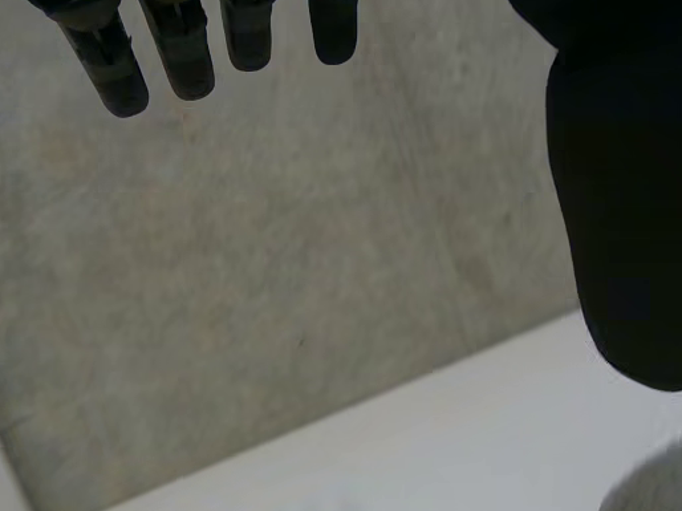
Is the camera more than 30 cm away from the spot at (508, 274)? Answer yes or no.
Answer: Yes.
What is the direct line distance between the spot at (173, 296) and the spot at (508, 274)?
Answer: 42.6 cm.
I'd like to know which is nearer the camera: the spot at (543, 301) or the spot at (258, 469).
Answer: The spot at (258, 469).
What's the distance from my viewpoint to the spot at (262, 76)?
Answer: 63.2 cm.
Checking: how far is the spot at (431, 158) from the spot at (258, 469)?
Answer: 42.5 cm.
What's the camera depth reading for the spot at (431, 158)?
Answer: 66.4 cm.
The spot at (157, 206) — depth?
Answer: 61.8 cm.
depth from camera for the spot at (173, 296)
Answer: 62.2 cm.
